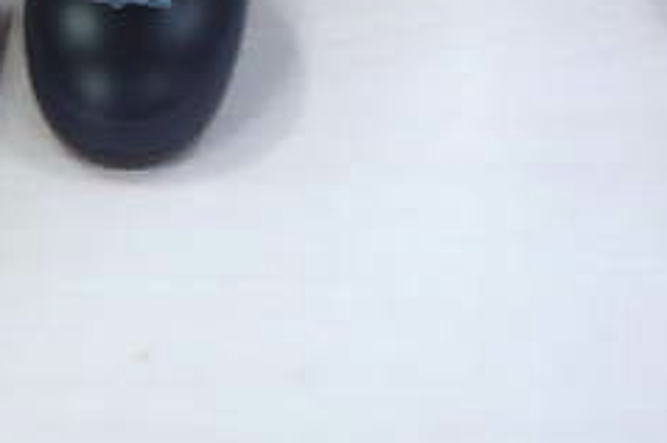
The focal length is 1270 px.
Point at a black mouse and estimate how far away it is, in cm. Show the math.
Position in the image: (138, 29)
Edges: (23, 43), (242, 43)
Size in pixels = 242 − 23 = 219 px
Actual size ≈ 5.8 cm
Depth = focal length × actual size ÷ size in pixels = 1270 × 5.8 ÷ 219 = 33.6 cm
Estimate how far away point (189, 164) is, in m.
0.332
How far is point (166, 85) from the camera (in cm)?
32.2
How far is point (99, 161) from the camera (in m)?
0.328
